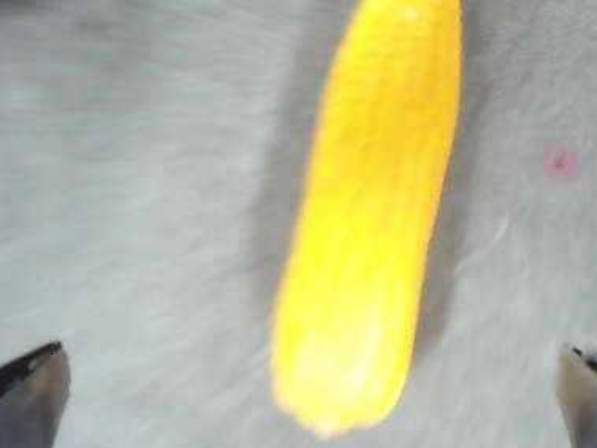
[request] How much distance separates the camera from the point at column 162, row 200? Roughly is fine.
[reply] 24 centimeters
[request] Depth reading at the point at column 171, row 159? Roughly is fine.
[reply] 24 centimeters
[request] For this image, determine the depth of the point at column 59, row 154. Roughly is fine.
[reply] 25 centimeters
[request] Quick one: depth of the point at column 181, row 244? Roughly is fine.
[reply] 24 centimeters
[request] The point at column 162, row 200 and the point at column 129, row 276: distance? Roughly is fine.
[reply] 3 centimeters
